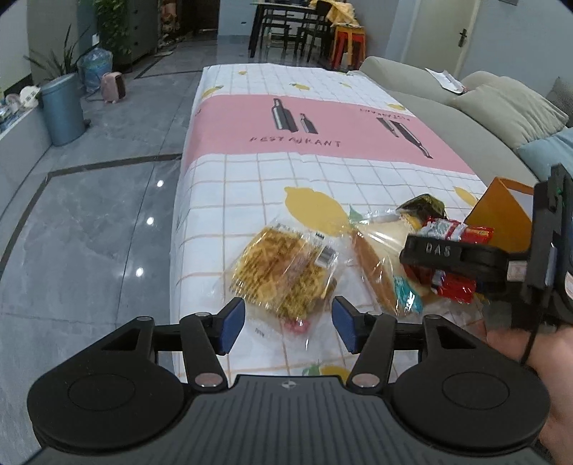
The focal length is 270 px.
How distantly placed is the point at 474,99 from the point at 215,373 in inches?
50.89

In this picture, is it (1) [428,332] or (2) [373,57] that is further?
(2) [373,57]

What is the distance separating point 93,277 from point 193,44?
4.214m

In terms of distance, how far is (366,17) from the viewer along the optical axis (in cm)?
209.4

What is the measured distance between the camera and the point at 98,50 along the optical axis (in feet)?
4.674

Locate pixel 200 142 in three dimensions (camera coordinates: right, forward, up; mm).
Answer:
(-150, 417, 167)

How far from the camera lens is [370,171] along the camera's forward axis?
41.5cm

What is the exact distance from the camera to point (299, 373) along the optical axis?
20.1 centimetres

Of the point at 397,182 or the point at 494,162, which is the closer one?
the point at 397,182

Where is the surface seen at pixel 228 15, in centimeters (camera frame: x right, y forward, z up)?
(-105.7, 335.2, 394.7)

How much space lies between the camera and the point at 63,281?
1.974 ft

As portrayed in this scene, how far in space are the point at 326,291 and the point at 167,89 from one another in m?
2.085

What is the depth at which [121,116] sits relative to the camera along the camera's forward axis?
130.4 centimetres

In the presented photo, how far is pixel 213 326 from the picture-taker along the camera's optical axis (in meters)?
0.099

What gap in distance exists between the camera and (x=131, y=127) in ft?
3.970

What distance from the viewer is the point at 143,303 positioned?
62.4 cm

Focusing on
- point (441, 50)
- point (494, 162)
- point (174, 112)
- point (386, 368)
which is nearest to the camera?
point (386, 368)

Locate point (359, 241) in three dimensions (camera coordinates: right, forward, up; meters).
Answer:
(0.076, 0.284, -0.001)

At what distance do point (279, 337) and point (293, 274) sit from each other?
0.057 metres

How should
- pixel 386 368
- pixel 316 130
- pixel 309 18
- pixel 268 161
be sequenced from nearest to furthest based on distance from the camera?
pixel 386 368
pixel 268 161
pixel 316 130
pixel 309 18

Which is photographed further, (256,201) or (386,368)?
(256,201)

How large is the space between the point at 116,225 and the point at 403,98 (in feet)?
3.655

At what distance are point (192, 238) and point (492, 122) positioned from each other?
113.6 cm
